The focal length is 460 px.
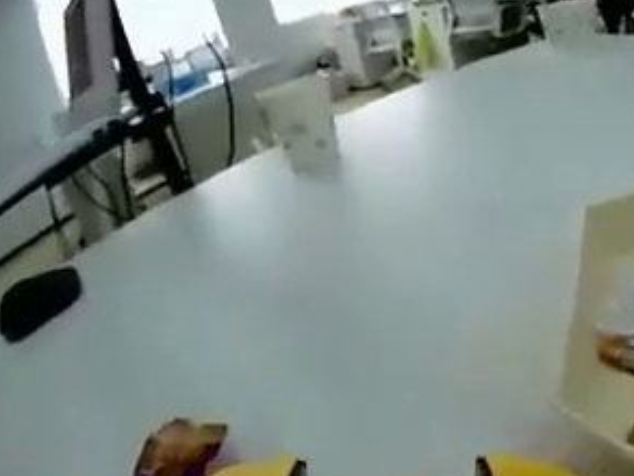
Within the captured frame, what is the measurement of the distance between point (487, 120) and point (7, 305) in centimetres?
49.7

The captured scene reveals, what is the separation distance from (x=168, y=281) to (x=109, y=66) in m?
0.392

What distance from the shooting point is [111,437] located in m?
0.206

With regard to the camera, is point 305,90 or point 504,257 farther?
point 305,90

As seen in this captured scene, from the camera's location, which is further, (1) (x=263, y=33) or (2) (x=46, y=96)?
(1) (x=263, y=33)

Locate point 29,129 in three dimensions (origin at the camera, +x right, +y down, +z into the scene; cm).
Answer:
(-265.6, -96.8, 351.8)

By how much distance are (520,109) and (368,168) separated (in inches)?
7.13

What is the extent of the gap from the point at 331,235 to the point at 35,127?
4.261m

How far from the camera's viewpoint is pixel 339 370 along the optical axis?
7.91 inches

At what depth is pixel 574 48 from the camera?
0.642 metres

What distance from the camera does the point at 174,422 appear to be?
6.92 inches

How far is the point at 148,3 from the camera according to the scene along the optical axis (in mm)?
3873

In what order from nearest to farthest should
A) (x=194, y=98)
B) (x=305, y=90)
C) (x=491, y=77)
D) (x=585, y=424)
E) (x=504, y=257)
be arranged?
(x=585, y=424)
(x=504, y=257)
(x=305, y=90)
(x=491, y=77)
(x=194, y=98)

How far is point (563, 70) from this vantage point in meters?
0.530

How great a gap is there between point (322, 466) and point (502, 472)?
8.6 centimetres

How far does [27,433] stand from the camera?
228mm

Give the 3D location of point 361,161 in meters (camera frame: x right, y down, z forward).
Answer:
(0.041, -0.071, 0.425)

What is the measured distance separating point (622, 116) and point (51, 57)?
439.4 cm

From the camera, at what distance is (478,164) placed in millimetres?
344

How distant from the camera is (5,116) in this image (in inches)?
133.14

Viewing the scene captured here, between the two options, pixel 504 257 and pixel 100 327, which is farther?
pixel 100 327

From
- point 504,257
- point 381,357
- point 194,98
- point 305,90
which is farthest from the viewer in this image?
point 194,98

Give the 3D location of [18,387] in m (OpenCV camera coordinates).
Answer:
(-0.227, 0.107, 0.277)
